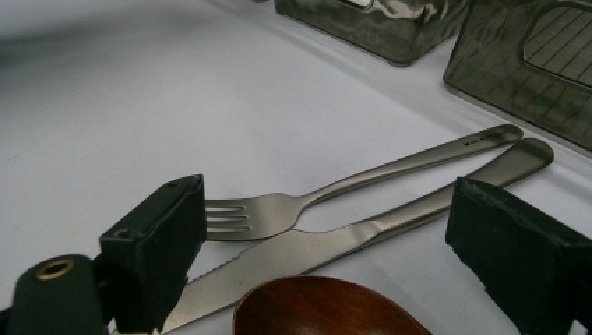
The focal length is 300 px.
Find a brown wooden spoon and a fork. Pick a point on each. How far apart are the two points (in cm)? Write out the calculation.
Brown wooden spoon: pixel (300, 304), depth ≈ 10.9 cm
Fork: pixel (245, 219), depth ≈ 14.2 cm
Offset across the image ≈ 3.6 cm
Depth offset = 14.2 - 10.9 = 3.3 cm
Total distance = √(offset across the image² + depth offset²) = √(3.6² + 3.3²) = 4.9 cm
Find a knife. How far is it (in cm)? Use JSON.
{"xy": [296, 251], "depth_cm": 13.0}
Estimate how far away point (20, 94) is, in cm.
22.9
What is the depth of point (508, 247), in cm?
6.6
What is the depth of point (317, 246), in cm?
13.1
